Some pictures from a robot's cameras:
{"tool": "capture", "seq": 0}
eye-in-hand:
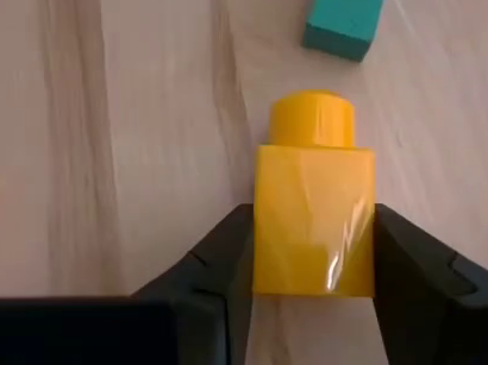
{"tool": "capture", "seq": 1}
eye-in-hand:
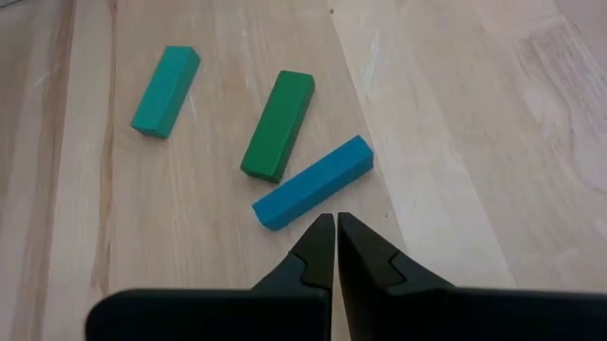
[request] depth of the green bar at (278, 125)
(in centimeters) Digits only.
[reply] 19.5
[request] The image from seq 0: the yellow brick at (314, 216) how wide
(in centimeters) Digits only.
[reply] 3.0
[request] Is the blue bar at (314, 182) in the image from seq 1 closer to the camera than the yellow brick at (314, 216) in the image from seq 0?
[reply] no
